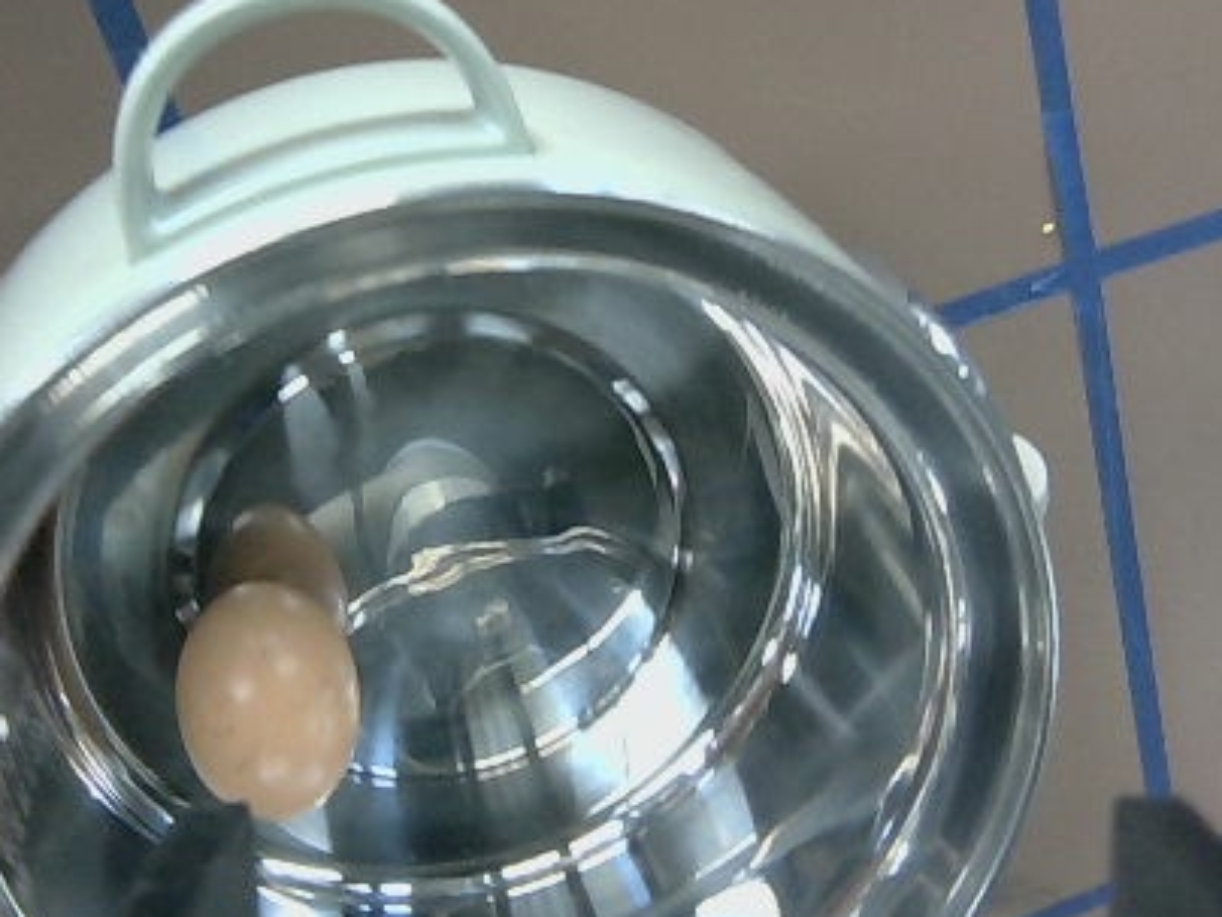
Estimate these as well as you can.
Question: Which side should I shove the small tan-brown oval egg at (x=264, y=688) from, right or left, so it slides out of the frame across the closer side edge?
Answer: right

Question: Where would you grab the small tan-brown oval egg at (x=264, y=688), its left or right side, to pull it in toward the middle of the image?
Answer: right

